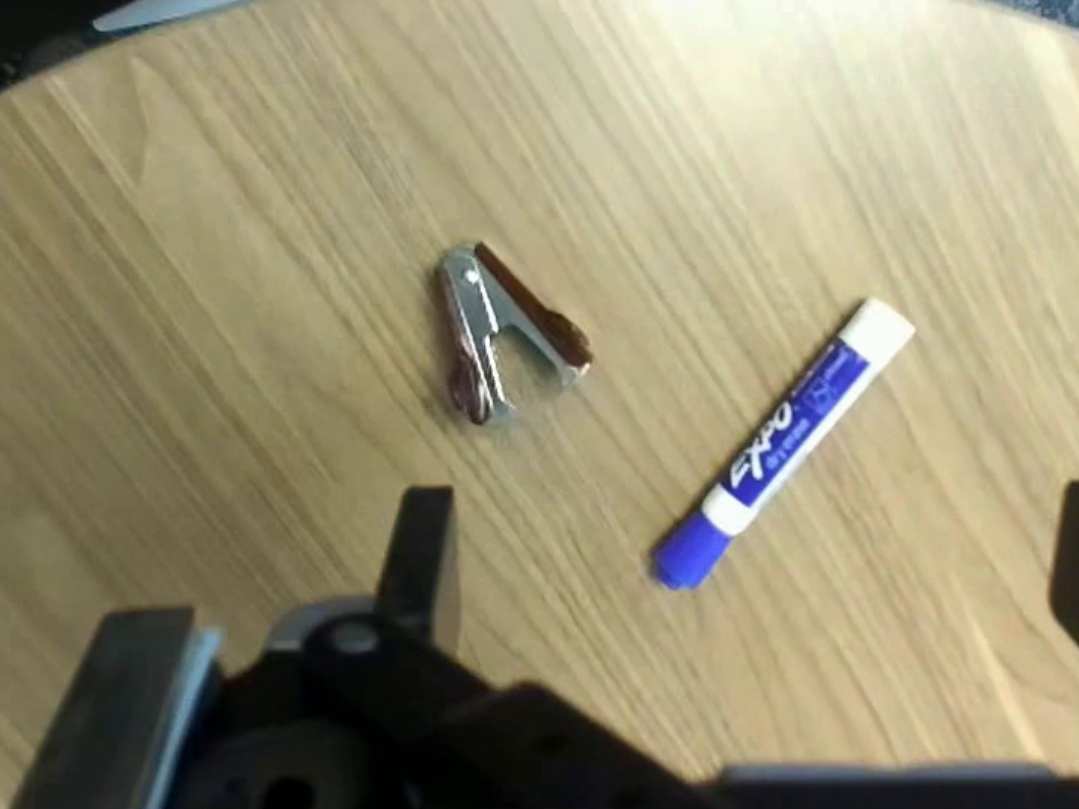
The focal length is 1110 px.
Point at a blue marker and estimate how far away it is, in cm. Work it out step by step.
Position in the image: (876, 332)
Edge pixels: (661, 582), (894, 312)
Span in the image = sqrt((894 - 661)^2 + (582 - 312)^2) = 357 px
Physical span: about 13.0 cm
Distance = focal length * physical span / span in the image = 1110 * 13.0 / 357 = 40.4 cm
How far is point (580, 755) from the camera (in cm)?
8.9
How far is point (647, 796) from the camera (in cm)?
8.4
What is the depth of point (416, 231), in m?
0.382
